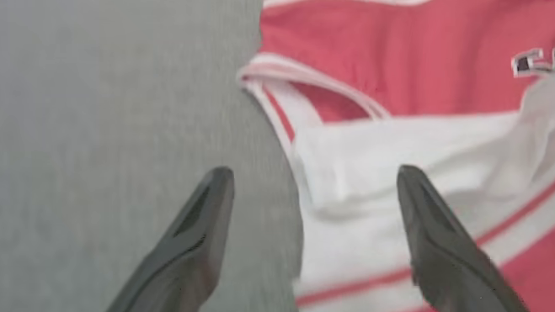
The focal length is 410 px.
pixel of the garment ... (534, 182)
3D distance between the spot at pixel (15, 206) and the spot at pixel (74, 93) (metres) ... 0.061
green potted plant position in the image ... Green potted plant not found.
